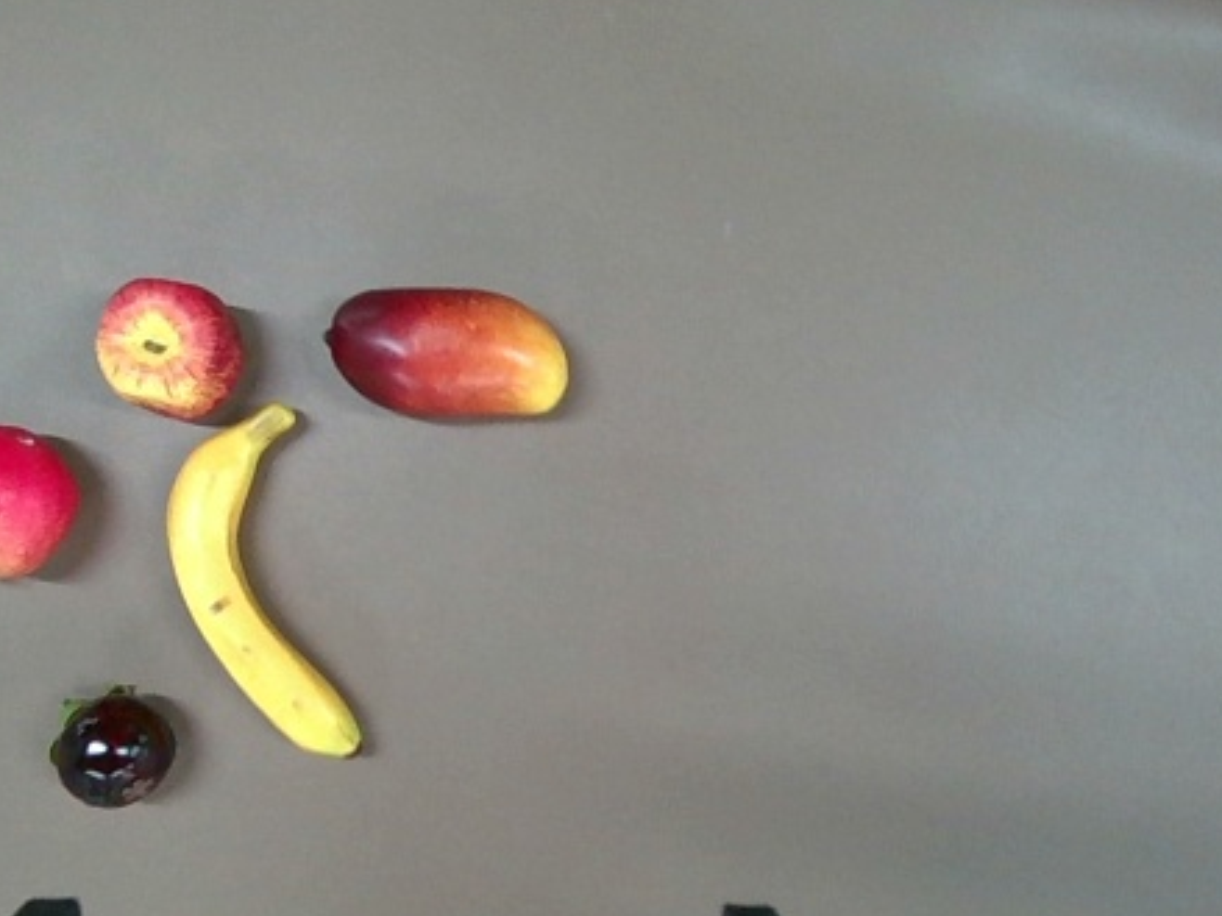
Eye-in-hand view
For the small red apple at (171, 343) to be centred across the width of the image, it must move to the right.
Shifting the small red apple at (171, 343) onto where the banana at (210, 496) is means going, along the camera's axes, 1.2 cm right, 7.4 cm down and 3.0 cm forward.
